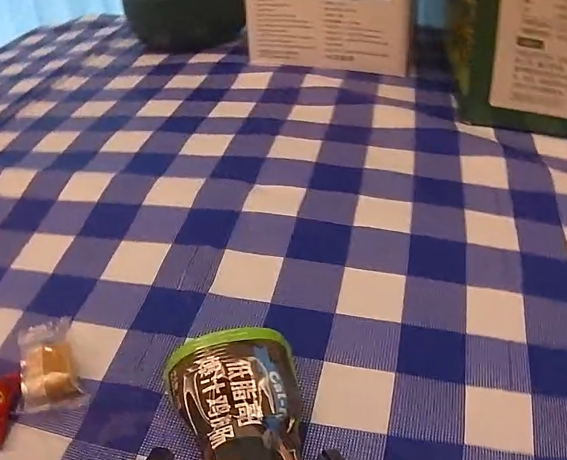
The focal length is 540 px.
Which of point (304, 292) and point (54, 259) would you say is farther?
point (54, 259)

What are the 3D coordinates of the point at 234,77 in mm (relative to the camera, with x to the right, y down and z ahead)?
(-37, -123, 426)

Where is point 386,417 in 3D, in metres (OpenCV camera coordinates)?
(0.037, 0.065, 0.183)

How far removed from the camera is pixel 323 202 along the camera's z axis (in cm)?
28.2

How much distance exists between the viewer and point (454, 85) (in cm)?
39.3

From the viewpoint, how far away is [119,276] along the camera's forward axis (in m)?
0.245

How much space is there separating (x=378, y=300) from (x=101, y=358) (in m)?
0.118

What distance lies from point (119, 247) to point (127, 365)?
76mm

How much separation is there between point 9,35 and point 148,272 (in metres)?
1.056

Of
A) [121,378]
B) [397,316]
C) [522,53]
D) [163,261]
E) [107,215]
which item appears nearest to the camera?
[121,378]

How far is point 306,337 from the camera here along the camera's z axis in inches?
8.39

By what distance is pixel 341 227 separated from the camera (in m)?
0.266

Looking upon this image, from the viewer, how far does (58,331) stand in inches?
8.59

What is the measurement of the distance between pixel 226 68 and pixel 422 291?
288 millimetres

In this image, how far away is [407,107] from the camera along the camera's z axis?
14.51 inches

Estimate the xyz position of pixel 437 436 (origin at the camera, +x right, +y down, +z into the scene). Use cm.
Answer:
(5.5, 7.0, 17.6)

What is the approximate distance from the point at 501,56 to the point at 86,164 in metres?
0.271

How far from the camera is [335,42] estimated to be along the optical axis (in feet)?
1.387

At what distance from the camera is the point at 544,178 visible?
0.973ft

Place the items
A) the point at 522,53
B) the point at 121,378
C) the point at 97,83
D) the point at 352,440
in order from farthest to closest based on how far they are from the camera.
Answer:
the point at 97,83
the point at 522,53
the point at 121,378
the point at 352,440

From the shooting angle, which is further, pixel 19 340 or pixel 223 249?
pixel 223 249

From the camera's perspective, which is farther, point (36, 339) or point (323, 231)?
point (323, 231)

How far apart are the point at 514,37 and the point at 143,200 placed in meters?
0.248
